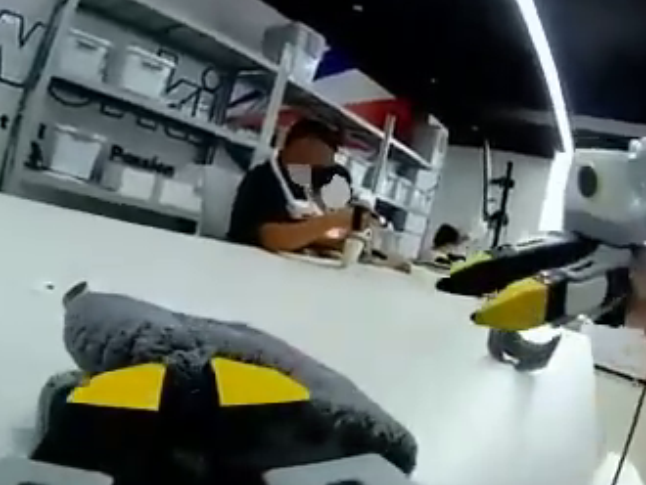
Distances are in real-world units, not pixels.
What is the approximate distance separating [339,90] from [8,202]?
4.217 m

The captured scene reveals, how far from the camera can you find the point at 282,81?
9.506 ft

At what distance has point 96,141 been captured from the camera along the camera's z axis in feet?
6.679

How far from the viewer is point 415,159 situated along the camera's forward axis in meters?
4.961

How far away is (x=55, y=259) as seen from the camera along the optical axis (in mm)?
521

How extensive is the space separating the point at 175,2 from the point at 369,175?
2.783m

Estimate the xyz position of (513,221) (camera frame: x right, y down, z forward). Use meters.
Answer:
(2.846, -0.177, 5.620)

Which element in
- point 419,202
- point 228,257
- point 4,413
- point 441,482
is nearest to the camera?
point 4,413

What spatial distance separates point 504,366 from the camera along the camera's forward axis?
73.9cm

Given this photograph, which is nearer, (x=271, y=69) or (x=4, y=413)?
(x=4, y=413)

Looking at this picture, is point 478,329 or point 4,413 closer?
point 4,413

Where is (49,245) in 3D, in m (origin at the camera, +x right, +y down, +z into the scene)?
(-0.439, 0.019, 0.568)

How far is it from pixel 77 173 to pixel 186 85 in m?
1.266

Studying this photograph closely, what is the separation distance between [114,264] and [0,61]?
2177 mm

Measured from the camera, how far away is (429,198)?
5.594 meters

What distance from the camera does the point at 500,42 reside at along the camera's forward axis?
12.054ft

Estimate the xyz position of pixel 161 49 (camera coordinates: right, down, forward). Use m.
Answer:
(-1.161, -1.435, 2.653)

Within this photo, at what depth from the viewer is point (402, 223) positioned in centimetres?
531.6

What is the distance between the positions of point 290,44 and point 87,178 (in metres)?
1.999

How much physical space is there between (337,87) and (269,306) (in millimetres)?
4192

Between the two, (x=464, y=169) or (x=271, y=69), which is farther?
(x=464, y=169)

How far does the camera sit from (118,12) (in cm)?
215.9

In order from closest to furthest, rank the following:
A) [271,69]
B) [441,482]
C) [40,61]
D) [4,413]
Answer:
[4,413]
[441,482]
[40,61]
[271,69]
